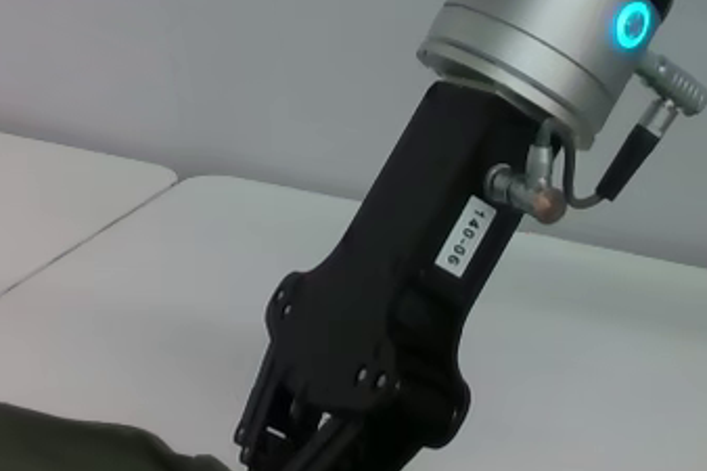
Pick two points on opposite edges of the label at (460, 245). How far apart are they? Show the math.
Real span ≈ 2.4 cm
Endpoints: (447, 270), (484, 204)
Span in the image = √((484 − 447)² + (270 − 204)²) = 76 px
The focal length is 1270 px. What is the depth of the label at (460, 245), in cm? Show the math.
Distance from the camera = focal length × real span / span in the image = 1270 × 2.4 / 76 = 40.1 cm
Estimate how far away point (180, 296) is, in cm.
69.1
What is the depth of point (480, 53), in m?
0.398
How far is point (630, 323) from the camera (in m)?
0.721
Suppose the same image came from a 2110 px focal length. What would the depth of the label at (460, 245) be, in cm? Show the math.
Distance from the camera = focal length × real span / span in the image = 2110 × 2.4 / 76 = 66.6 cm
